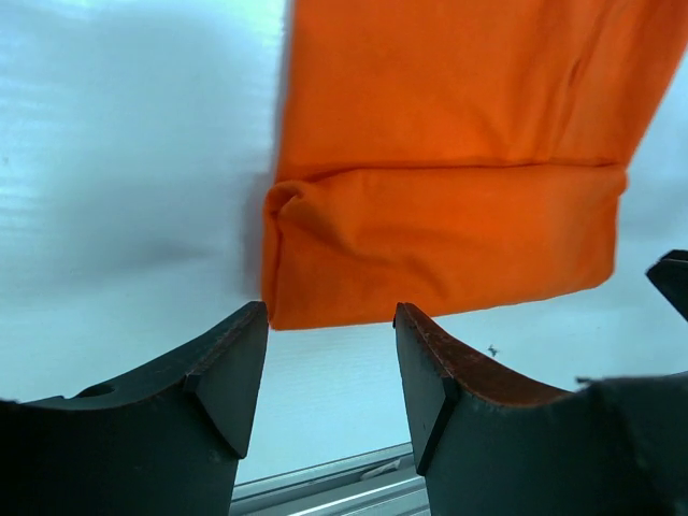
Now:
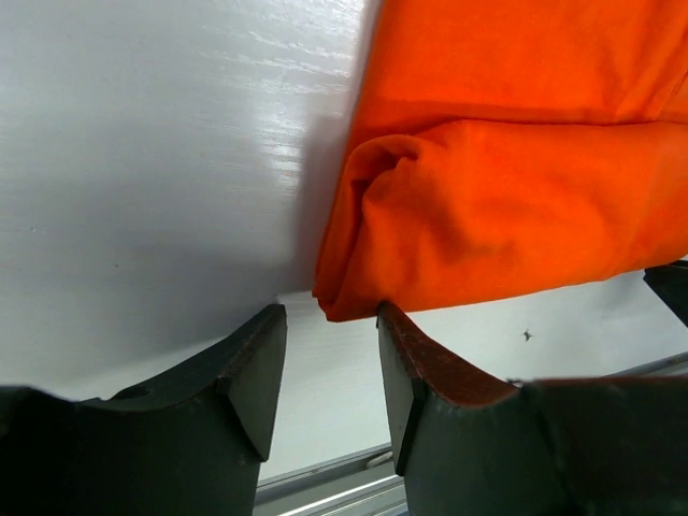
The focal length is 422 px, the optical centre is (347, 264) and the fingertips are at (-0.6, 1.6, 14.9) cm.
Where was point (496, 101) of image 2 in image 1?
[392, 158]
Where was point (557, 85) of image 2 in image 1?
[445, 144]
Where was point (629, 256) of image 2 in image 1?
[551, 276]
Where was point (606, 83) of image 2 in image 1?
[490, 140]
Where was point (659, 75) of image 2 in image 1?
[537, 133]
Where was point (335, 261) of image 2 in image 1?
[268, 277]
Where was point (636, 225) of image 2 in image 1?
[544, 249]
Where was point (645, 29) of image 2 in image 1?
[514, 102]
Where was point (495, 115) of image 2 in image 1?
[388, 165]
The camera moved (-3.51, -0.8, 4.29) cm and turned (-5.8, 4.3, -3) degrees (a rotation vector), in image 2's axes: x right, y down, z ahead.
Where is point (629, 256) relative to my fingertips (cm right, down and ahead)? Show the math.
Match in image 1: (551, 276)
Lens distortion: small
Corrected for the turn = (551, 276) rotated by (5.8, -4.3, 3) degrees = (514, 243)
Disparity in x = 514 − 629 = -115 px
Pixels from centre = 514 − 347 = 167 px
Depth = (focal length × move right − pixels from centre × move ahead) / disparity = (422 × (-3.51) − 167 × 4.29) / (-115) = (-1481.22 − 716.43) / (-115) = -2197.65 / (-115) = 19.1 cm
Right of the camera ≈ 13.0 cm
Down from the camera ≈ -0.4 cm
Offset = (right, down, depth) − fingertips = (13.0, -0.4, 19.1) − (-0.6, 1.6, 14.9) = (13.6, -2.0, 4.2) cm
Between the fingers? no
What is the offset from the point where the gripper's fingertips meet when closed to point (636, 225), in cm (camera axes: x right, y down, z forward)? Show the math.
Match in image 1: (544, 249)
Lens distortion: small
Corrected for the turn = (544, 249) rotated by (5.8, -4.3, 3) degrees = (510, 216)
Disparity in x = 510 − 636 = -126 px
Pixels from centre = 510 − 347 = 163 px
Depth = (focal length × move right − pixels from centre × move ahead) / disparity = (422 × (-3.51) − 163 × 4.29) / (-126) = (-1481.22 − 699.27) / (-126) = -2180.49 / (-126) = 17.3 cm
Right of the camera ≈ 12.0 cm
Down from the camera ≈ -1.6 cm
Offset = (right, down, depth) − fingertips = (12.0, -1.6, 17.3) − (-0.6, 1.6, 14.9) = (12.6, -3.2, 2.4) cm
Between the fingers? no
